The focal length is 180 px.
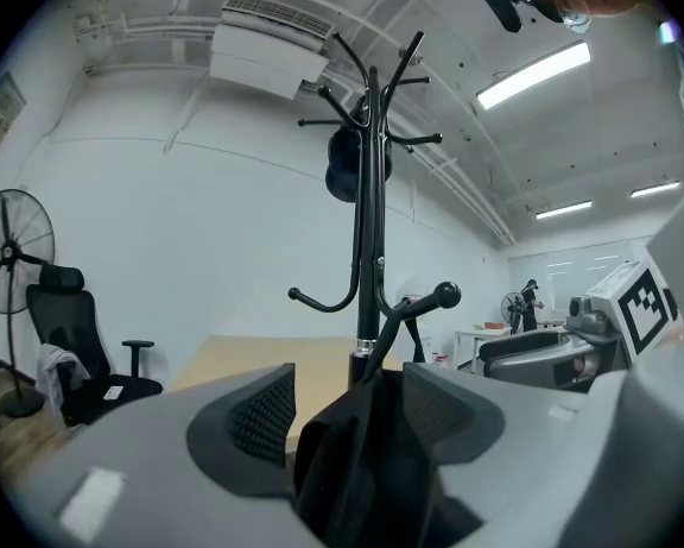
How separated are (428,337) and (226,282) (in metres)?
1.733

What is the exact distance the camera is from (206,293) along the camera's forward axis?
0.996 metres

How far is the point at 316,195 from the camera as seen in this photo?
1.463m

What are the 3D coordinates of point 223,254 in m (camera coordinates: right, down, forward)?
(-0.788, -0.131, 1.078)

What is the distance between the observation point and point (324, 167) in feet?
5.017

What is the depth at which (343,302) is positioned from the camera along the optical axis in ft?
0.877

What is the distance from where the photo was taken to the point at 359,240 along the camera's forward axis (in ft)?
0.864

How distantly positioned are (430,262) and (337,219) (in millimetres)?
1326

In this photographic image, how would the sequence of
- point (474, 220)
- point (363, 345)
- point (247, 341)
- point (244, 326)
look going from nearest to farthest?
point (363, 345)
point (247, 341)
point (244, 326)
point (474, 220)

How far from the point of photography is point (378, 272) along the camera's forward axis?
23.2 centimetres

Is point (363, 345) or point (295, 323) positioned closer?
point (363, 345)

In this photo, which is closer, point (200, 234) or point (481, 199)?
point (200, 234)

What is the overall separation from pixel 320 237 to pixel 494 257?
14.931ft

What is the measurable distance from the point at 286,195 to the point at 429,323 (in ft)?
6.692

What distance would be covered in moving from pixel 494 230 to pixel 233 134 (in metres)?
4.389

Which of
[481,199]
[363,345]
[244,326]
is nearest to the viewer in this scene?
[363,345]

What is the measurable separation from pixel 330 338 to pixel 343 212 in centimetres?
108.9

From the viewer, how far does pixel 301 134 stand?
4.709 feet

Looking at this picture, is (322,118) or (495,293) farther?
(495,293)

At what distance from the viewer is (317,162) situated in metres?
1.497

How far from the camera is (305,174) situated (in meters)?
1.428

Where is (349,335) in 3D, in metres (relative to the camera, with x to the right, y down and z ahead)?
(0.064, 0.528, 1.471)

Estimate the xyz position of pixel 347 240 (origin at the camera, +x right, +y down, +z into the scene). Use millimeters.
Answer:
(46, -296, 1567)
